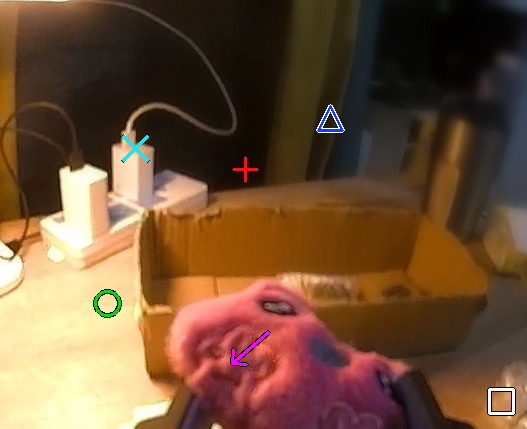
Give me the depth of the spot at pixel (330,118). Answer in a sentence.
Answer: The camera is separated from the spot at pixel (330,118) by 1096 mm.
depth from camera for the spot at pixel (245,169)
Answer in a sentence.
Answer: Judging by eye, the spot at pixel (245,169) is 1116 mm from the camera.
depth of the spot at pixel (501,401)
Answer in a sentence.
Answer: The range from the camera to the spot at pixel (501,401) is 243 mm.
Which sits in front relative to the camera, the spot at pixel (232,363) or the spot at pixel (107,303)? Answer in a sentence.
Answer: Of the spot at pixel (232,363) and the spot at pixel (107,303), nearest the camera position is the spot at pixel (232,363).
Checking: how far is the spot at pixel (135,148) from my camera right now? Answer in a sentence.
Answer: From the lens, the spot at pixel (135,148) is about 464 mm away.
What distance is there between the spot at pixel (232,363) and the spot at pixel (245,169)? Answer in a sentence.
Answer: Going straight from the spot at pixel (232,363) to the spot at pixel (245,169) covers 1025 mm.
